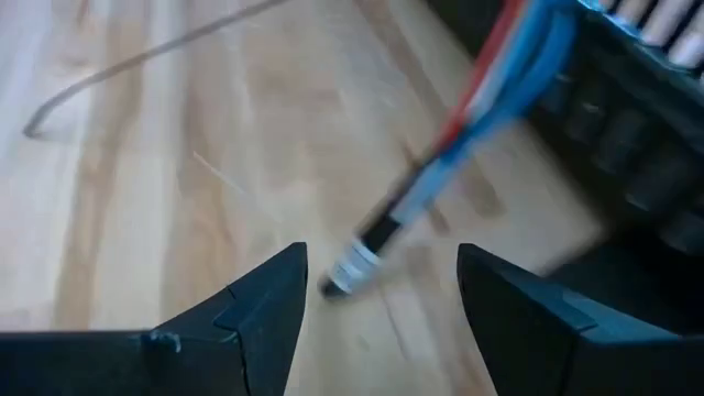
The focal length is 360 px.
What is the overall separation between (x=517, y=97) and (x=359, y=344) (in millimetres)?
90

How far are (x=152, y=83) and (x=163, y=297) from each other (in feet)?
0.436

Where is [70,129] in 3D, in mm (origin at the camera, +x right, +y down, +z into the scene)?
(-153, -38, 192)

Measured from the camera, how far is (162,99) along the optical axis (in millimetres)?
194

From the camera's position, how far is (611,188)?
12.5cm

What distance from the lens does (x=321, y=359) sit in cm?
11.4

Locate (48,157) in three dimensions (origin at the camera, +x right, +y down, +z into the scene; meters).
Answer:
(-0.157, -0.022, 0.183)

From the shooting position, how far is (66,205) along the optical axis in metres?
0.164

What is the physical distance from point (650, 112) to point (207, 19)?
0.238 m

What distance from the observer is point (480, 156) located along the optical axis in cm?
14.5

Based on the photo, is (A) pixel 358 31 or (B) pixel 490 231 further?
(A) pixel 358 31

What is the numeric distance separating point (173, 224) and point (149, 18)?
17.3 cm

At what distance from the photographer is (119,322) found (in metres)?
0.129

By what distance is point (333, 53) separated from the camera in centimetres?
19.2

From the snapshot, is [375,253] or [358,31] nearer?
[375,253]

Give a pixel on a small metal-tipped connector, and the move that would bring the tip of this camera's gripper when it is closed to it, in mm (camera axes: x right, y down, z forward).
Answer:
(354,264), offset (-9, 3, 8)

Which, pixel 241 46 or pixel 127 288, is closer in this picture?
pixel 127 288

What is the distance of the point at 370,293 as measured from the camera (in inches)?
4.81
